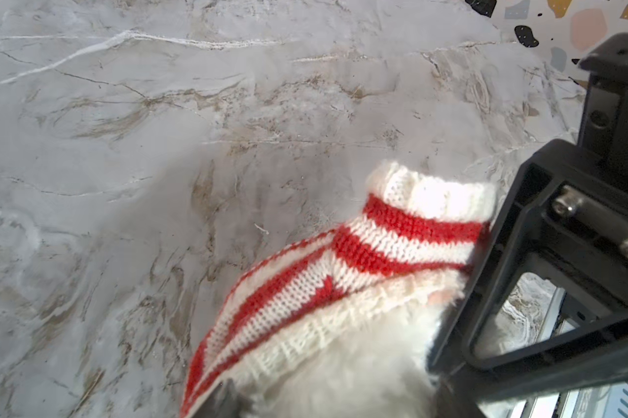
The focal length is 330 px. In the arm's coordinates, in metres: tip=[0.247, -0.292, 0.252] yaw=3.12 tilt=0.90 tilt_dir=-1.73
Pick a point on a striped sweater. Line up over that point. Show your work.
Striped sweater: at (395, 257)
Going straight down, the gripper lands at: (287, 381)
Error right in the image ~ 0.018 m
Error up in the image ~ 0.036 m
Image right, in the arm's axes = (cos(yaw), sin(yaw)) = (cos(3.12), sin(3.12)) = (-1.000, 0.022)
Image up, in the arm's axes = (-sin(yaw), cos(yaw)) = (-0.022, -1.000)
Move = error right * image right + error up * image up = 0.018 * (-1.000, 0.022) + 0.036 * (-0.022, -1.000) = (-0.019, -0.036) m
Goal = tip + move = (0.247, -0.292) + (-0.019, -0.036) = (0.228, -0.328) m
Length of the move = sqrt((-0.019)**2 + (-0.036)**2) = 0.041 m
Lined up to begin with (within 0.02 m)? 0.041 >= 0.02, so no
